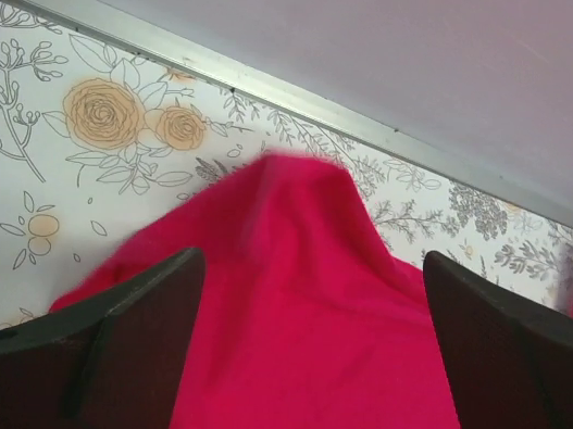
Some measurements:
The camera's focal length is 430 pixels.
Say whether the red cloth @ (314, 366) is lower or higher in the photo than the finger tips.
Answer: lower
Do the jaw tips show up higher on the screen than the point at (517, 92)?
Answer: no
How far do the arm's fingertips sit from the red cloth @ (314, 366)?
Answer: 5.9 in
